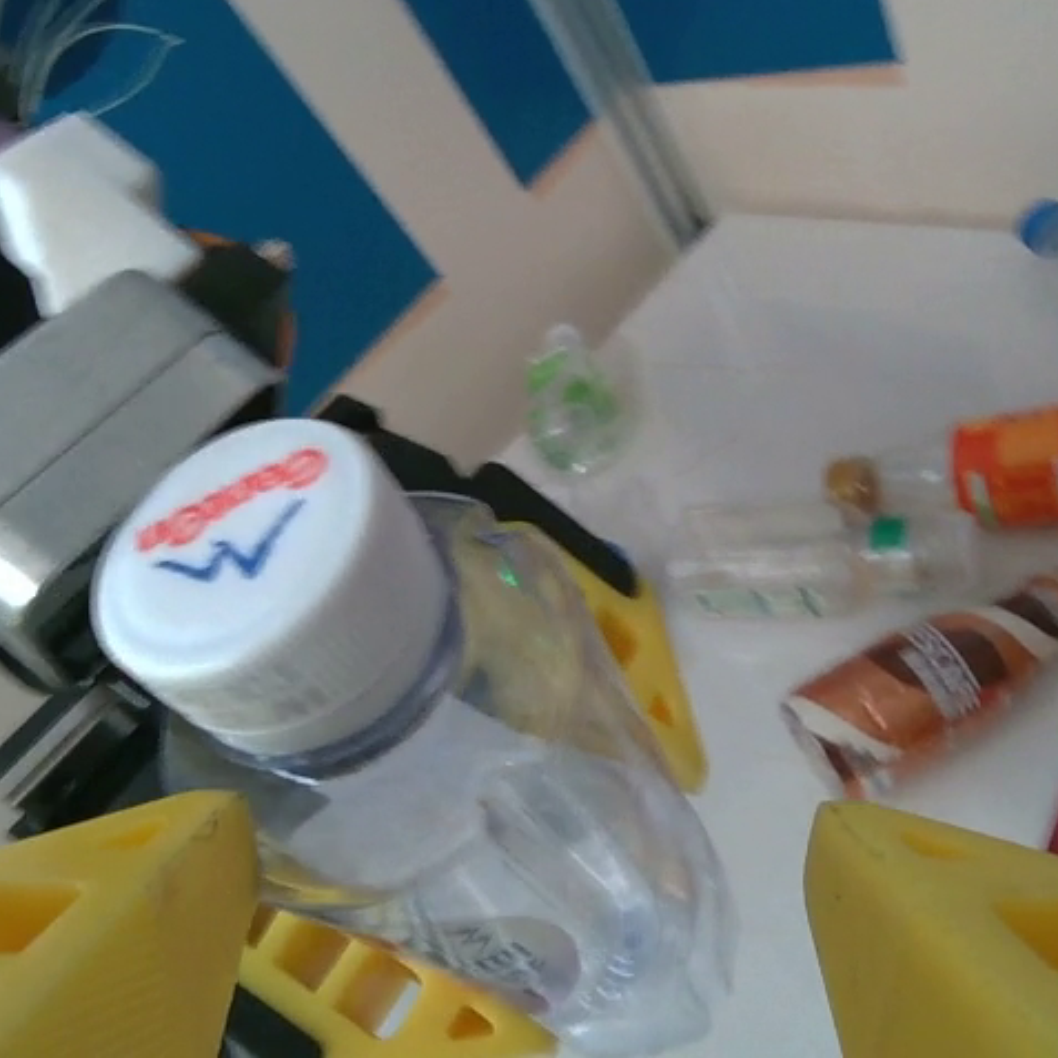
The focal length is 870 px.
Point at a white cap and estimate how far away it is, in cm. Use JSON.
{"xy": [269, 580], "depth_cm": 8.0}
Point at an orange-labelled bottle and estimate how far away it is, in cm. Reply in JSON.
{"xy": [1045, 460], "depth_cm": 41.5}
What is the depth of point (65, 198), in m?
0.113
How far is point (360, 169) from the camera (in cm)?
68.3
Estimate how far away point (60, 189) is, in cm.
11.3
